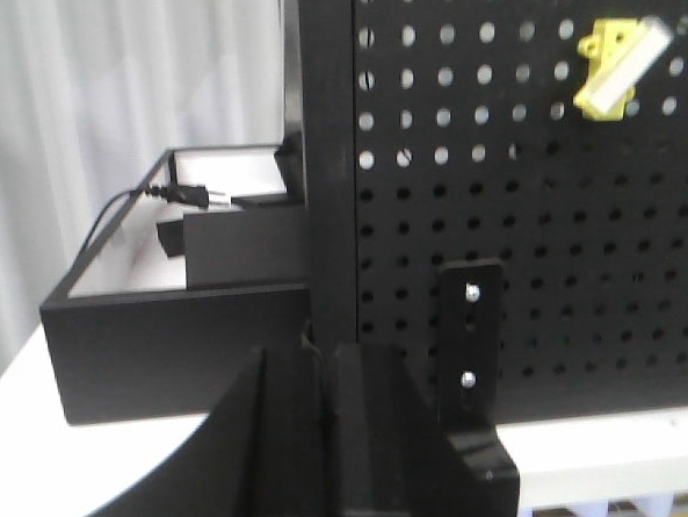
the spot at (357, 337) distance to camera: 26.8 centimeters
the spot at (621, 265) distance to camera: 27.0 centimeters
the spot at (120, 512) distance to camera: 6.4 centimeters
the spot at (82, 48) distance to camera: 86.9 centimeters
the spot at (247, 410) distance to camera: 8.7 centimeters
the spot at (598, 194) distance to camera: 25.5 centimeters
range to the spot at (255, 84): 93.1 centimeters
